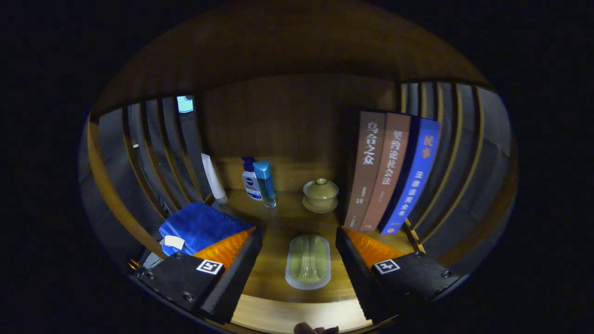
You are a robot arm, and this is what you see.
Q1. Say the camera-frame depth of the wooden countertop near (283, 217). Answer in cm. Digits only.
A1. 34.7

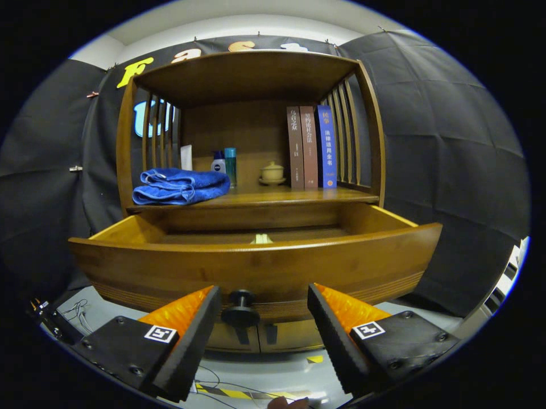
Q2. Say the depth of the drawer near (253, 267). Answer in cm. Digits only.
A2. 17.0

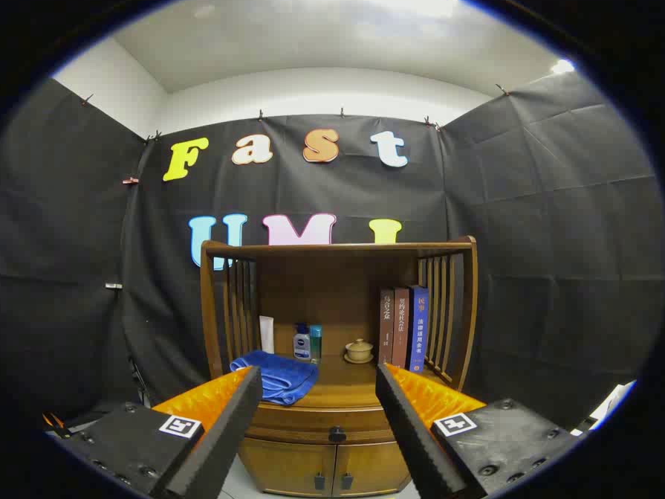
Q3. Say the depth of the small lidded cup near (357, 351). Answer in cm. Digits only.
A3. 67.1

